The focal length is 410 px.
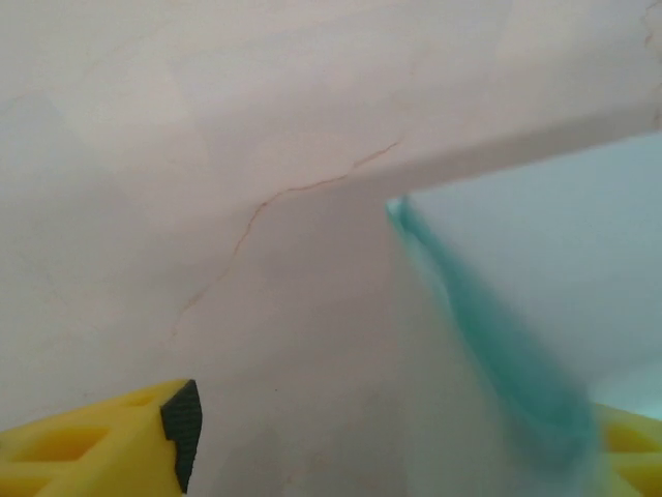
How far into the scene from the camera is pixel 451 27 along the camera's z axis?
0.226m

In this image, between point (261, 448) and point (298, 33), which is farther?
point (298, 33)

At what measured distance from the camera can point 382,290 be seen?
6.09 inches

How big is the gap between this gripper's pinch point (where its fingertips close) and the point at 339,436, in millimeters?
46

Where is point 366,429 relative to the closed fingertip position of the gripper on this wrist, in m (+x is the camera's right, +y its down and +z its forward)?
(0.010, 0.024, 0.039)

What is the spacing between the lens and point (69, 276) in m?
0.164

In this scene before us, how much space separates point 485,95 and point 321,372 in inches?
6.08

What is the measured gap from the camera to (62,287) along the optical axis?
16.2 cm

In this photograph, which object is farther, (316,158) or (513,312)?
(316,158)

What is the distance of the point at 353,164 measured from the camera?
0.603ft

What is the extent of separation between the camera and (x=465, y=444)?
0.353 ft

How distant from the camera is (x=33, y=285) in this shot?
0.163m

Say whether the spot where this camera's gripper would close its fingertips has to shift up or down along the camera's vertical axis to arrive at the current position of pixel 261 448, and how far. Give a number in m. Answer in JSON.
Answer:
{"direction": "down", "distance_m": 0.030}

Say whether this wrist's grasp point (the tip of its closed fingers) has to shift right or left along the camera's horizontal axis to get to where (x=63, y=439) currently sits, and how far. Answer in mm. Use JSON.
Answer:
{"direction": "left", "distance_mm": 48}

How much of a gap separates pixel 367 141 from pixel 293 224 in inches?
2.18

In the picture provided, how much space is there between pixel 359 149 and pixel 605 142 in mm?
112

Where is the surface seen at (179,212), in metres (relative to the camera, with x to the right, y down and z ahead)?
(-0.066, -0.015, 0.176)

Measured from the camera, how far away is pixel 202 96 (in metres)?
0.209

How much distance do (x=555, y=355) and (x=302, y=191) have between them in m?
0.116

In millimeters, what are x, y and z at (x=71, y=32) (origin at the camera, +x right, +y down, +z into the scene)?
(-155, -128, 241)

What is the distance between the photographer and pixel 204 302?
0.156m

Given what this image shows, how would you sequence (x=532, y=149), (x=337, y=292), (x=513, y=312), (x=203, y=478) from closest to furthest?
(x=513, y=312) < (x=203, y=478) < (x=337, y=292) < (x=532, y=149)

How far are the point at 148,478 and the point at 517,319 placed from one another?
0.299ft

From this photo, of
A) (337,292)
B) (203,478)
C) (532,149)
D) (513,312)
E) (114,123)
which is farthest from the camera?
(114,123)

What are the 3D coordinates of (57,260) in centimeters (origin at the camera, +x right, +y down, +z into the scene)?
(-11.4, 0.5, 16.8)

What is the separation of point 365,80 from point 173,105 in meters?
0.100

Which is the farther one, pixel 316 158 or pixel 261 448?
pixel 316 158
